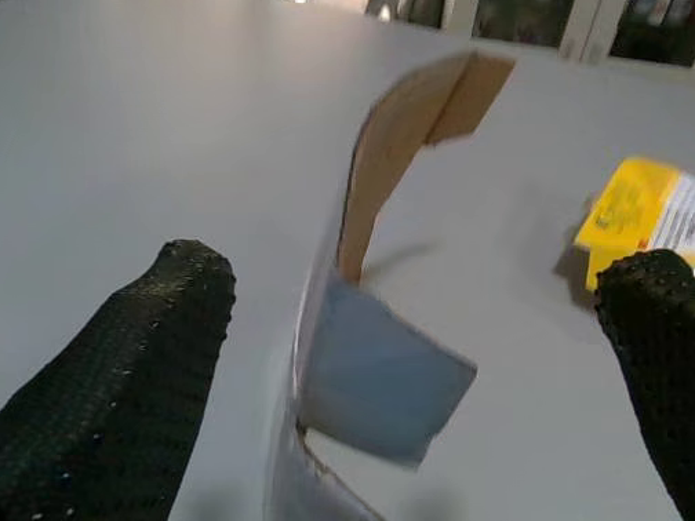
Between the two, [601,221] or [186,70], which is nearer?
[601,221]

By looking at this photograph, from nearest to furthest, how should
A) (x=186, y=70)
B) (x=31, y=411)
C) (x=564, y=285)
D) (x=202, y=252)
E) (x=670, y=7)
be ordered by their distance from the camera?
(x=31, y=411), (x=202, y=252), (x=564, y=285), (x=186, y=70), (x=670, y=7)

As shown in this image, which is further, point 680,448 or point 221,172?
point 221,172

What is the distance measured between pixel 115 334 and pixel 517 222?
307mm

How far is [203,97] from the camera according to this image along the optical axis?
0.447 m

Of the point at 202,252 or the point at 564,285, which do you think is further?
the point at 564,285

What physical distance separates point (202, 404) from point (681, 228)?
30.1cm

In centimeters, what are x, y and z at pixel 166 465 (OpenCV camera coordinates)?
(-2.4, 2.7, 7.7)

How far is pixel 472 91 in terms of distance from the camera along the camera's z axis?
219 mm

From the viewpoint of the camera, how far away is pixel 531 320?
28.1cm

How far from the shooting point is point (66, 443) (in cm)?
5.9

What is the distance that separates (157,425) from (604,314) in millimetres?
75

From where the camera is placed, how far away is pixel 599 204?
0.316 metres

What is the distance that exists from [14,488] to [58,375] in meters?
0.014

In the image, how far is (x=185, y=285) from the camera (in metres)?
0.082

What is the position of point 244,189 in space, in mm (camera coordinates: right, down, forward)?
(-64, -45, 350)

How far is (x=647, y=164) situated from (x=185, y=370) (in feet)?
1.122

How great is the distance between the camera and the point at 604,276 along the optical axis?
0.097 metres

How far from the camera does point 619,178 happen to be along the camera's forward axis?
33.2 cm

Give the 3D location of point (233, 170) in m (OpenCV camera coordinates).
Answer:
(-0.074, -0.059, 0.366)

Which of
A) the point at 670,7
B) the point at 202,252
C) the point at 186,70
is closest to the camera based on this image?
the point at 202,252

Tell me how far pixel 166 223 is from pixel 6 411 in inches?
10.38

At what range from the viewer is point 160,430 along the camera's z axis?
0.074 m
